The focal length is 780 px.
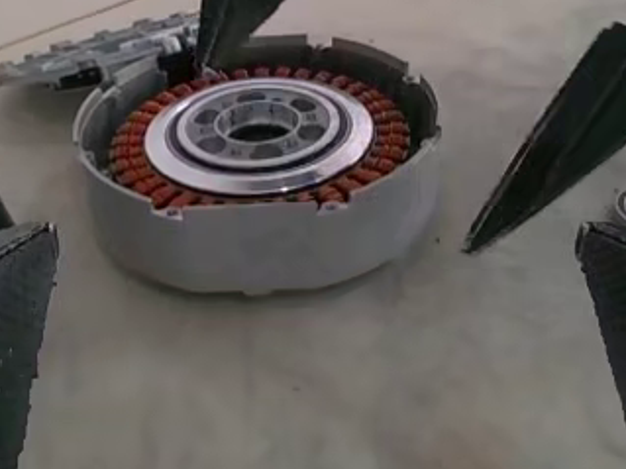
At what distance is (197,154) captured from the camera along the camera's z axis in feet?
0.636

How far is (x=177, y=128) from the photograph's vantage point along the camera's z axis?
0.205 m

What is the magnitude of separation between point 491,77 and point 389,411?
14.7 cm

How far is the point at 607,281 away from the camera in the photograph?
10.0 centimetres

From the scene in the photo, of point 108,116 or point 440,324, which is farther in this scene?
point 108,116

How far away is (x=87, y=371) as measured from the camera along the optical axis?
0.166 meters

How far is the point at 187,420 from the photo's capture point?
0.509ft

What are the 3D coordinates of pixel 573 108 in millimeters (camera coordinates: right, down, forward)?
(50, -24, 152)

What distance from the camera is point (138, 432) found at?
0.153 m

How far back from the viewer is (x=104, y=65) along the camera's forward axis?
0.811 ft

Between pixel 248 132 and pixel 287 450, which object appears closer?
pixel 287 450

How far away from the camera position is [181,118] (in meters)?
0.208

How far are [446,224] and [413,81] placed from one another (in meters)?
0.041

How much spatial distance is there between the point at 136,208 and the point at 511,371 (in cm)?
8.9

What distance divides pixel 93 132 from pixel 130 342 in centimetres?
6.9

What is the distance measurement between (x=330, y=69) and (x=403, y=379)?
10.7 cm

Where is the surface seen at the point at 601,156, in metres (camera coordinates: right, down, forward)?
(0.055, -0.015, 0.151)

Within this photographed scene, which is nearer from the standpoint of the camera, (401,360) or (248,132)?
(401,360)

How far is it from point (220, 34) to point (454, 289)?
0.273 ft

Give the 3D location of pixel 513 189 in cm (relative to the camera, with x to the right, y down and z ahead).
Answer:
(3.9, -0.9, 15.5)

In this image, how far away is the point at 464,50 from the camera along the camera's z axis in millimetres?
281
